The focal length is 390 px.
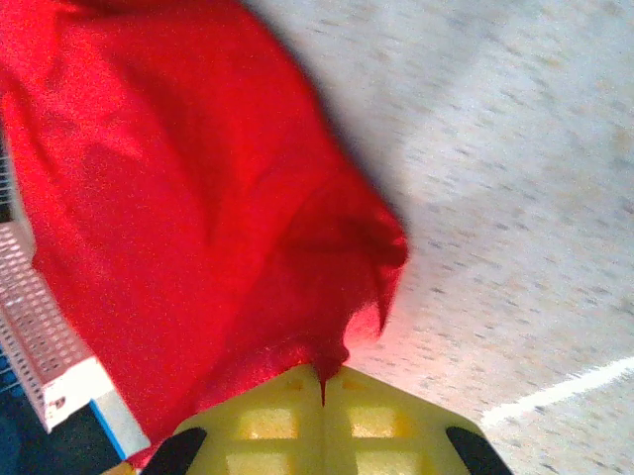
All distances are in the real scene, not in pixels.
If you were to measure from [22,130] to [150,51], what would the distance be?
186 mm

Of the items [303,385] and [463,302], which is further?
[463,302]

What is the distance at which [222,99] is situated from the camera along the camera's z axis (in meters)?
0.207

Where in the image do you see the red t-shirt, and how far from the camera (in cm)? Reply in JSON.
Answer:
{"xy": [179, 198], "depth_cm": 24.9}

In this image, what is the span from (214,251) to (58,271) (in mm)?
209

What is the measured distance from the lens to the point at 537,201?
0.464ft

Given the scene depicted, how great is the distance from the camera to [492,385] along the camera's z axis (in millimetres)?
178

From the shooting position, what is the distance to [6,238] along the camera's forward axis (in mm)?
684

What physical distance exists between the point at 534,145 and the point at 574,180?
0.058 ft

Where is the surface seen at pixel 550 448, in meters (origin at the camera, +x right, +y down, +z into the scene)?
(0.102, 0.092, 0.169)

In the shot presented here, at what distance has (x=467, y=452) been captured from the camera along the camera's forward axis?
5.6 cm

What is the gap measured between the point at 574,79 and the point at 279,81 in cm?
12.4

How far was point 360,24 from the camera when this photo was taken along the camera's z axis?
0.164 m

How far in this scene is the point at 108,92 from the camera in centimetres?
24.8

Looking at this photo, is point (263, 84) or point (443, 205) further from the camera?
point (263, 84)

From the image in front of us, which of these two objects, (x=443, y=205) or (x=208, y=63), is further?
(x=208, y=63)

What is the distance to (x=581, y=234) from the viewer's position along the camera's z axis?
136 millimetres

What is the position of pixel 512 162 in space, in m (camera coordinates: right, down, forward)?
(0.072, -0.029, 0.143)
